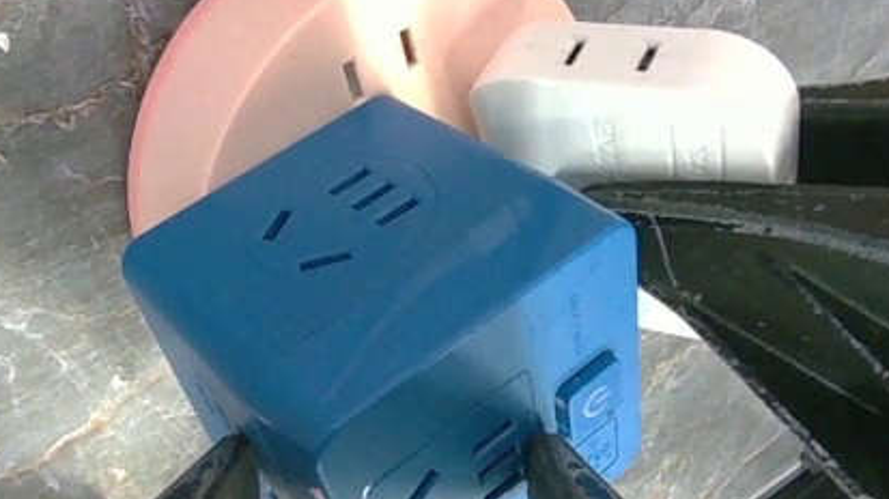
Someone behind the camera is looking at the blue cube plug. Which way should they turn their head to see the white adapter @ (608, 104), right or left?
right
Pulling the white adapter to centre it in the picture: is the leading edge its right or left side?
left
